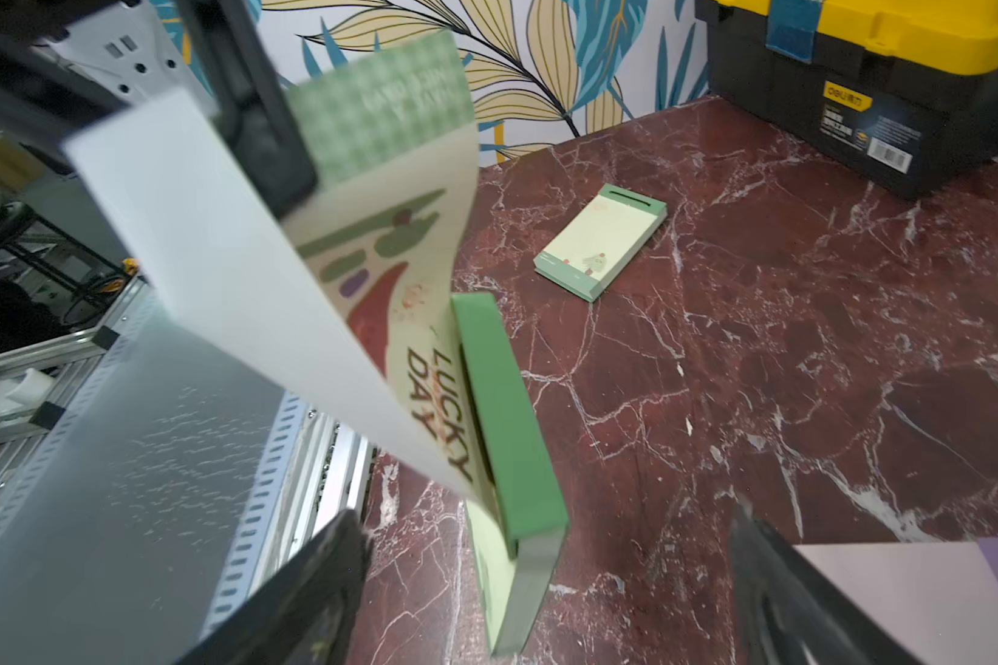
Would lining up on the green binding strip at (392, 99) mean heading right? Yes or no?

no

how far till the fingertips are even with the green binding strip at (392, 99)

about 14 millimetres

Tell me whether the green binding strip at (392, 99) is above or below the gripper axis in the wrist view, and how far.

up: 84 millimetres

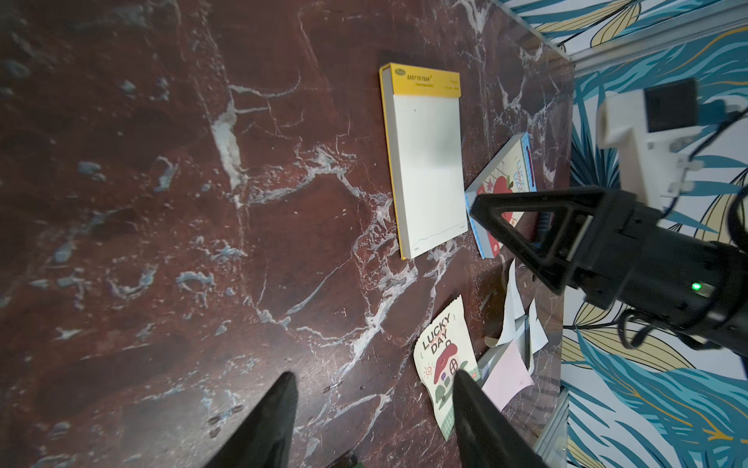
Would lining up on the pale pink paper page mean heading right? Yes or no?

yes

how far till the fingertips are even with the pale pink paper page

about 184 millimetres

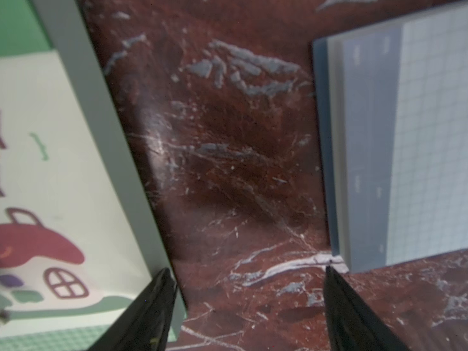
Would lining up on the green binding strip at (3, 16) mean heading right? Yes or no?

no

